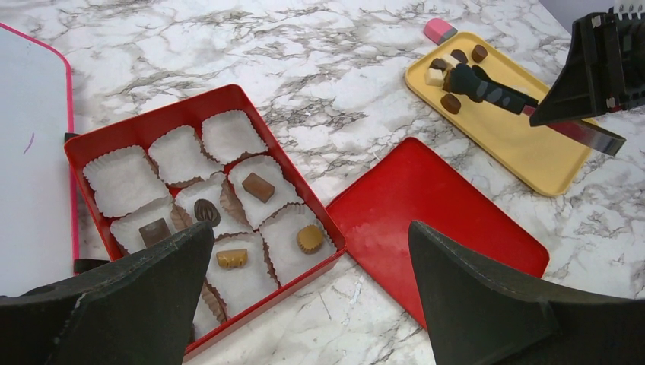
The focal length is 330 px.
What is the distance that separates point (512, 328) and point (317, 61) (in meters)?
0.529

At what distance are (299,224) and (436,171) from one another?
8.47 inches

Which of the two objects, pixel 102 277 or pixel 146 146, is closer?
pixel 102 277

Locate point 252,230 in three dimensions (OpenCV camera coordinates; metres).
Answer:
(-0.083, 0.051, 0.376)

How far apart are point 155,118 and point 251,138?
11.1cm

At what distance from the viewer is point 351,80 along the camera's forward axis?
530 millimetres

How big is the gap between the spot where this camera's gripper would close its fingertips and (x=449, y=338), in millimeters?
72

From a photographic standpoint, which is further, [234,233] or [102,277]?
[234,233]

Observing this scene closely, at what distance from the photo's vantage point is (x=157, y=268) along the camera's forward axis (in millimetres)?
99

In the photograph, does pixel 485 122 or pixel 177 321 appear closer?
pixel 177 321

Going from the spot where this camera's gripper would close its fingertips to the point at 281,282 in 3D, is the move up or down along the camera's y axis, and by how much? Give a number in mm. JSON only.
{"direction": "down", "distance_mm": 86}

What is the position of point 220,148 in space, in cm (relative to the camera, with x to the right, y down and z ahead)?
(-12.9, -4.6, 40.4)

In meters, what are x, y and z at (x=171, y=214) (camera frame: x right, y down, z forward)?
(-0.172, 0.032, 0.366)

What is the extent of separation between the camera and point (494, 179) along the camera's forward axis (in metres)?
0.485

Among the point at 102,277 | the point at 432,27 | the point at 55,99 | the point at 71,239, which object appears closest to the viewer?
the point at 102,277

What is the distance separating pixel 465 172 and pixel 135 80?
491 millimetres

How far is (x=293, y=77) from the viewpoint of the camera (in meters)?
0.512

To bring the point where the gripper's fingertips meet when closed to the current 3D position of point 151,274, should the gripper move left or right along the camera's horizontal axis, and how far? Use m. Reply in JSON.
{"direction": "left", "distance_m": 0.044}

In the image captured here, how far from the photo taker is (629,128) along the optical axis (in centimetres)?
59.6

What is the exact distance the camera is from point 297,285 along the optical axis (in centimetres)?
33.0

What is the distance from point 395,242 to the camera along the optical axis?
40.8 cm

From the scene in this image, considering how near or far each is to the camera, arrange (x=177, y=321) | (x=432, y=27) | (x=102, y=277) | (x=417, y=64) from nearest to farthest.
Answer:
(x=102, y=277), (x=177, y=321), (x=417, y=64), (x=432, y=27)

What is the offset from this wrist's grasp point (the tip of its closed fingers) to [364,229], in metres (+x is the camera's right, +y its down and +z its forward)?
(0.056, 0.034, 0.260)

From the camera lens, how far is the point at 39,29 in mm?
472

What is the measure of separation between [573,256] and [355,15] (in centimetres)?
53.1

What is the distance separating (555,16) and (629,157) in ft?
1.266

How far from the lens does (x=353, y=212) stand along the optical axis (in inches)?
16.41
